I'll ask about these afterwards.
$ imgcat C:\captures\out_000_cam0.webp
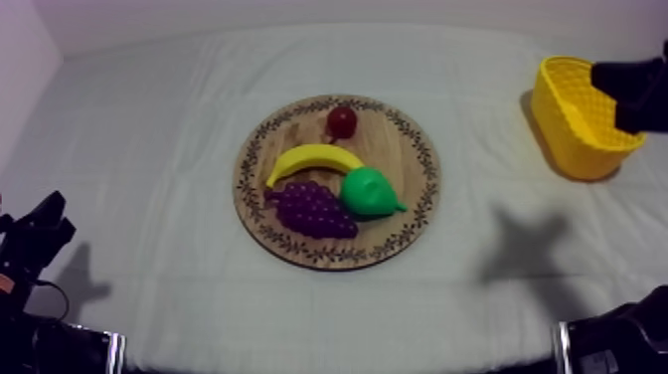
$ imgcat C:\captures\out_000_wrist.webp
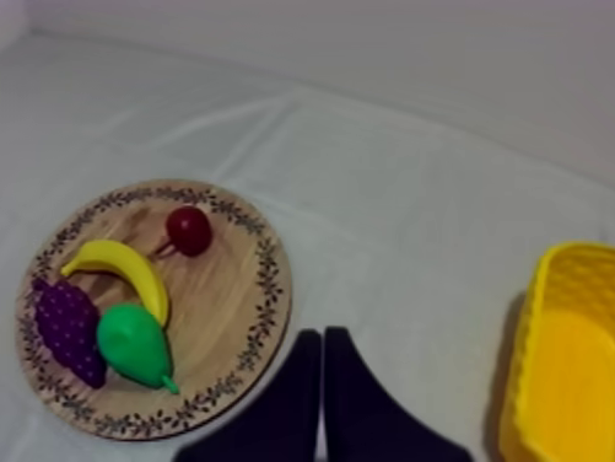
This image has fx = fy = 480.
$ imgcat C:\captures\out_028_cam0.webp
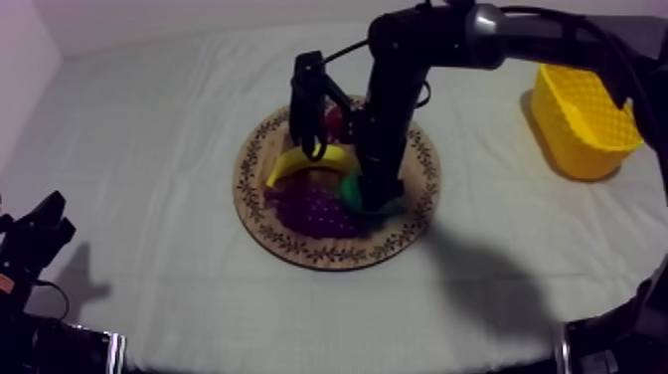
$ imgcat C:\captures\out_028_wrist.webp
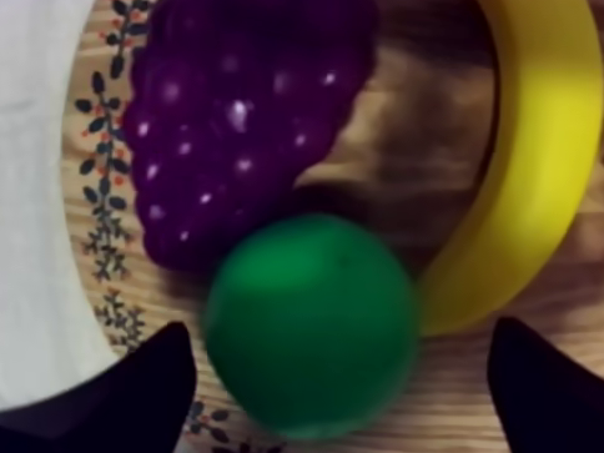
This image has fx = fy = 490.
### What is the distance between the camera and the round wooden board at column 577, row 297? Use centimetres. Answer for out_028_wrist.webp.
About 15.6 cm.

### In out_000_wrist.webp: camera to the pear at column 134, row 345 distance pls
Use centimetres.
About 37.7 cm.

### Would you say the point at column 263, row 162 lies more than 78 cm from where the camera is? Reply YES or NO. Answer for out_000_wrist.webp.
NO.

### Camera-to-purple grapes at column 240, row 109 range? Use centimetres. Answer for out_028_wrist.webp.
About 11.6 cm.

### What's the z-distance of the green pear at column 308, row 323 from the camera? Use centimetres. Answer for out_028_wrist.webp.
About 11.2 cm.

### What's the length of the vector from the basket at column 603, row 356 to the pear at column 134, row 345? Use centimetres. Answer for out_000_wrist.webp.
About 45.1 cm.

